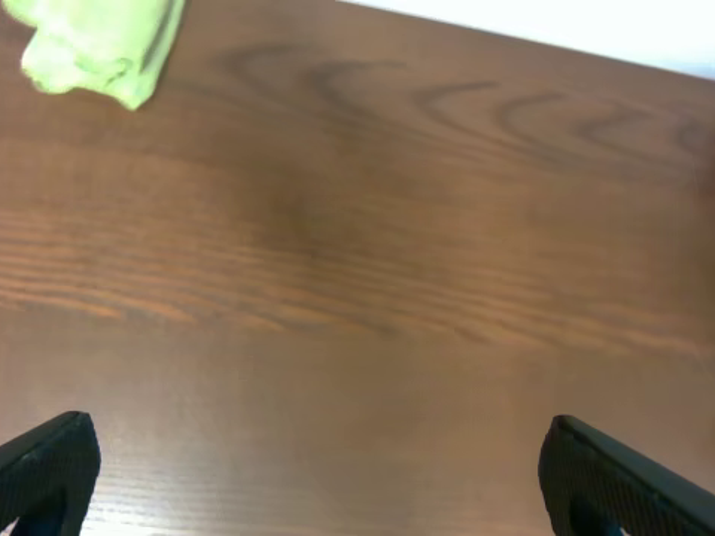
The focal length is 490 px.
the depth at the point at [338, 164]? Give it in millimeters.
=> About 470 millimeters.
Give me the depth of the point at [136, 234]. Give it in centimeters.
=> About 39.9 centimeters from the camera.
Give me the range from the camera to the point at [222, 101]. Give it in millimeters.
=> It's about 448 millimeters away.
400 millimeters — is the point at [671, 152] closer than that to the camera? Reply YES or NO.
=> NO.
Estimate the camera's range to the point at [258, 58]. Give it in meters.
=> 0.470 meters or so.
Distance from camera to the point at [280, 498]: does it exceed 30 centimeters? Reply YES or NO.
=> YES.
